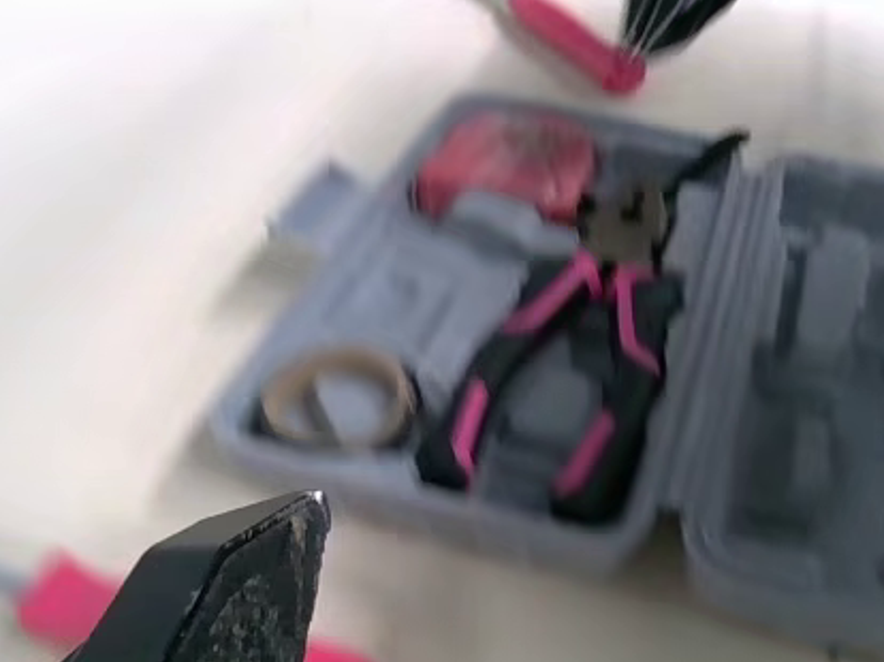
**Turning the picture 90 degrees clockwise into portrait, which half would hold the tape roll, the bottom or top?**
top

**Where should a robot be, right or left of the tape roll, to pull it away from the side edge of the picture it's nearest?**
right

